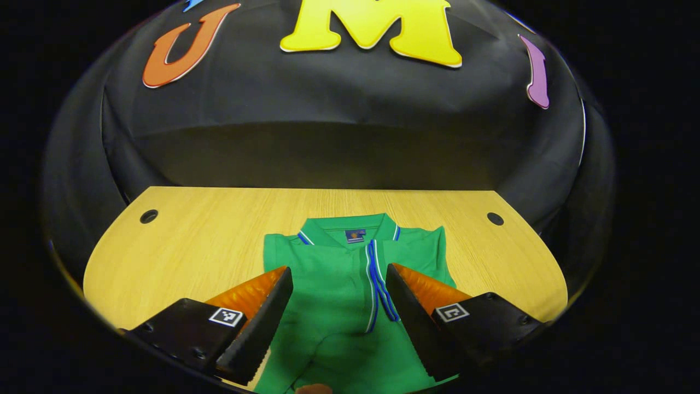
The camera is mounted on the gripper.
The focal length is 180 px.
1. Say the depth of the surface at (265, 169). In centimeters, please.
31.5 cm
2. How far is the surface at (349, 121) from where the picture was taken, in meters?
0.265 m
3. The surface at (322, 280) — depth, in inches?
8.3 in
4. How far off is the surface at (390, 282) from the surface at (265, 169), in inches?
12.2 in
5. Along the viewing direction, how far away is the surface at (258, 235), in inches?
11.0 in
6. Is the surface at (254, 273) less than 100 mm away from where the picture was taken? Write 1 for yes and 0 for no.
0
